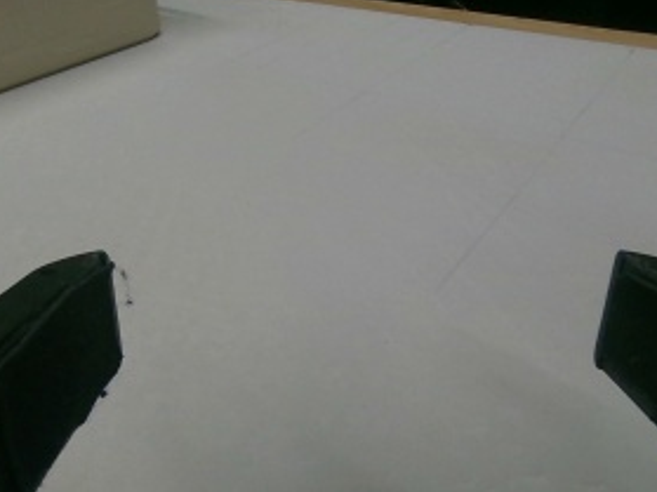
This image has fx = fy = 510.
The camera's distance to the spot at column 385, row 85 is greater than its distance to the spot at column 370, row 399 by 18.0 cm.
From the look of it, the spot at column 213, row 373 is 16.0 cm from the camera.
Along the camera's viewing axis, the spot at column 505, row 194 is 22.9 cm out.
